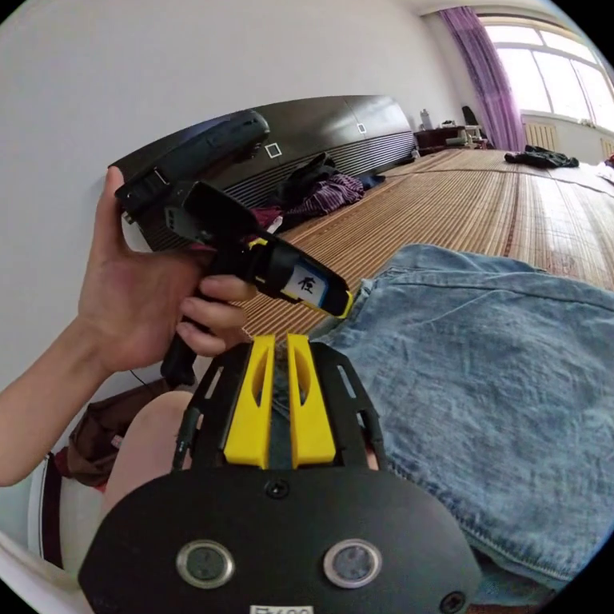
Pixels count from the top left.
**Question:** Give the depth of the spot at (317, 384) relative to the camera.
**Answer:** ~8.4 cm

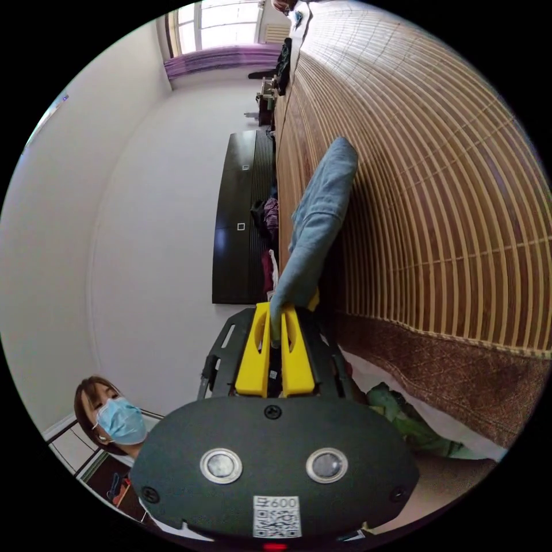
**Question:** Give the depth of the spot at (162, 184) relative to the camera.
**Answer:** ~134.2 cm

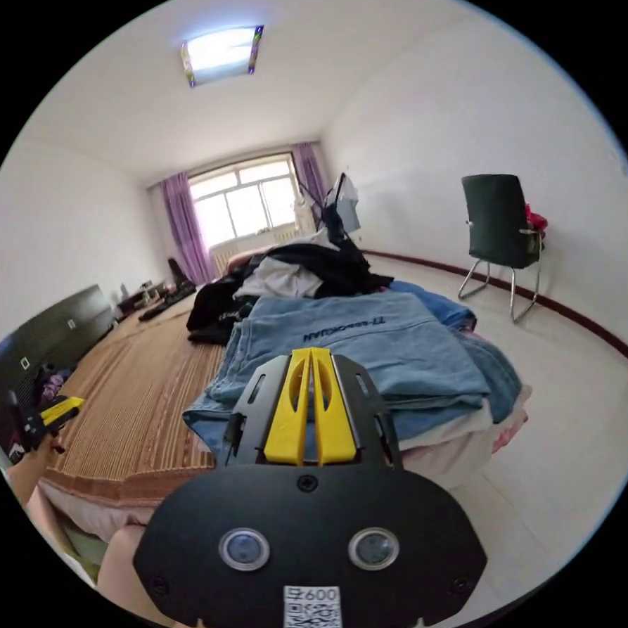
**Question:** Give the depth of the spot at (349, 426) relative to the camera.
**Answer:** ~6.6 cm

